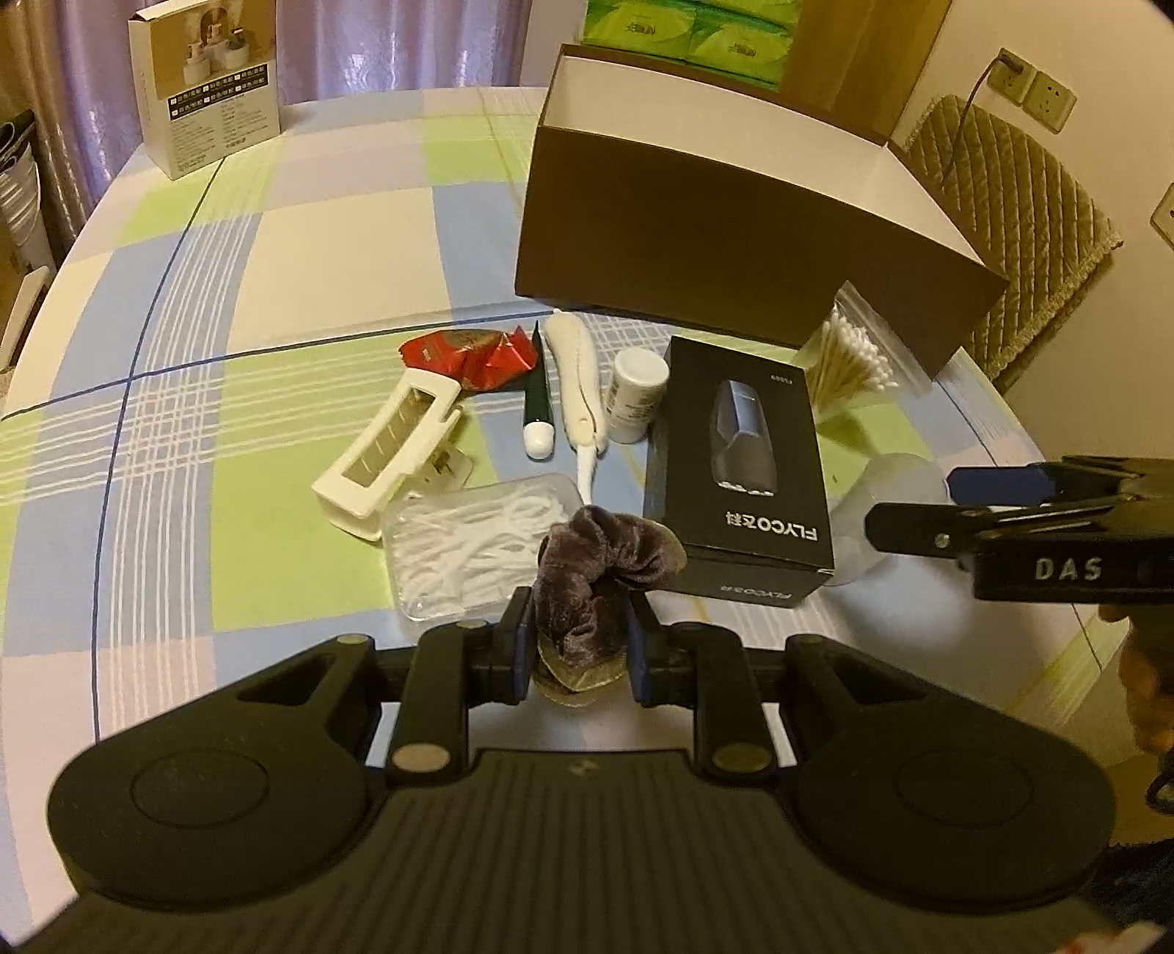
### Where along the depth axis is the black box near (735, 478), counting from the camera?
23.2 cm

### Where along the depth axis is the brown box near (682, 197), counting from the camera?
27.2 cm

### Where along the depth axis is the red foil packet near (483, 359), counting from the camera?
28.1 cm

